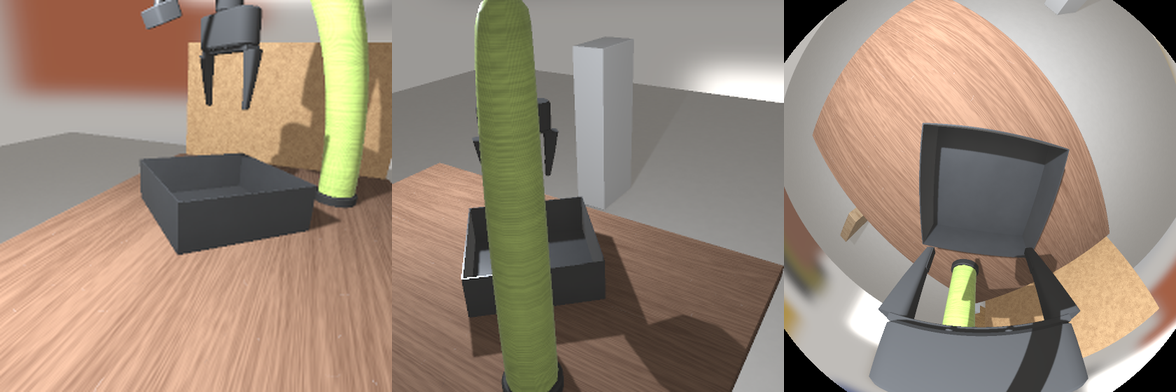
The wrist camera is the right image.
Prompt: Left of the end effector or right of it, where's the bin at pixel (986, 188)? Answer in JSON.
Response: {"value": "right"}

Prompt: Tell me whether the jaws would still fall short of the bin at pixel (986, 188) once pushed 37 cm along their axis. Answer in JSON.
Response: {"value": false}

